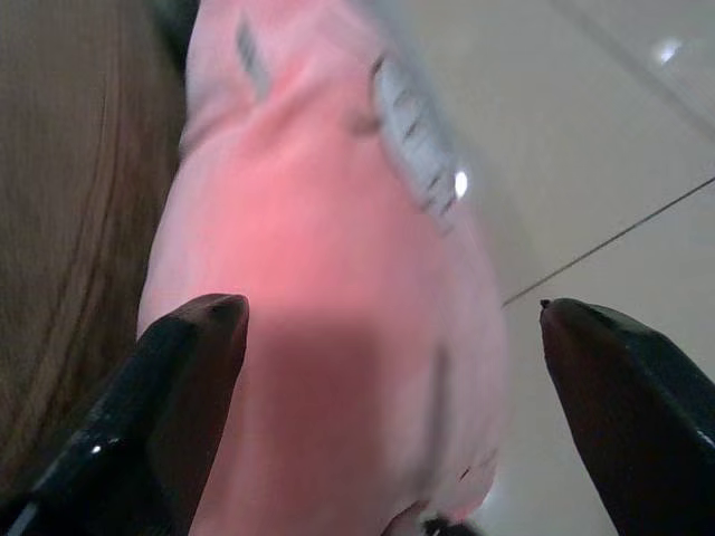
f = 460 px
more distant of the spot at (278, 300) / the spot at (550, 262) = spot at (550, 262)
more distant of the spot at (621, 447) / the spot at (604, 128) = spot at (604, 128)
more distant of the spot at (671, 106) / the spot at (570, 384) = spot at (671, 106)
